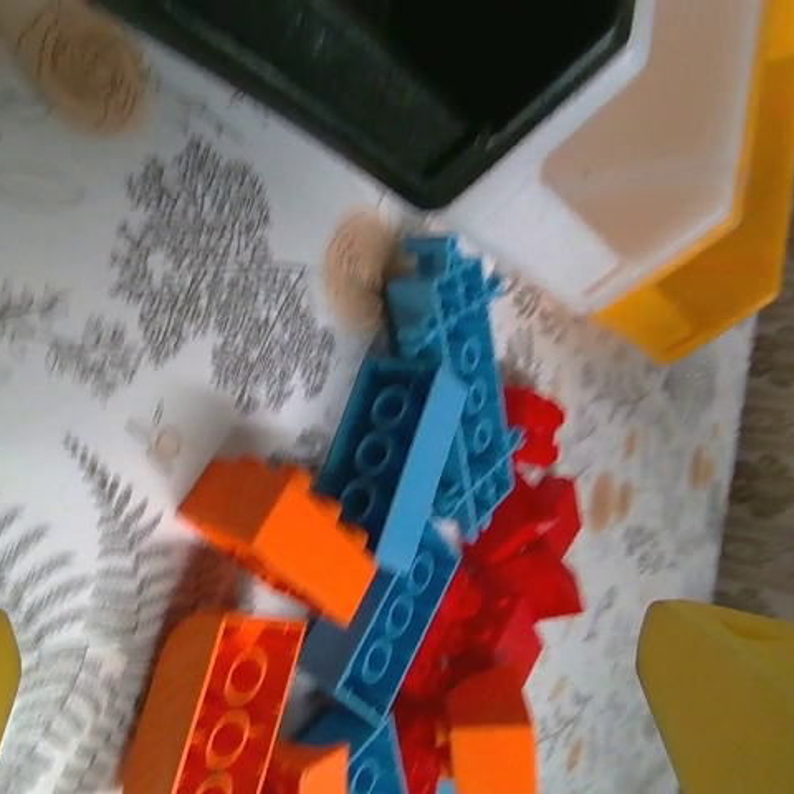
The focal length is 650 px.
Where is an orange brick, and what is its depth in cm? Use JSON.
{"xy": [260, 511], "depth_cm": 15.6}
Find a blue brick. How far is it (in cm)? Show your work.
Position in the image: (387, 454)
Endpoints: (335, 437), (440, 478)
Apparent size = √((440 − 335)² + (478 − 437)²) = 113 px
Real size ≈ 3.6 cm
Distance = focal length × real size / apparent size = 650 × 3.6 / 113 = 20.7 cm
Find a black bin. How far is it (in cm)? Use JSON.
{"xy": [420, 90], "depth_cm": 16.3}
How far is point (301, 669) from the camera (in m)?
0.201
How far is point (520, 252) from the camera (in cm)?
22.3
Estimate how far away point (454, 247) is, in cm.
21.5
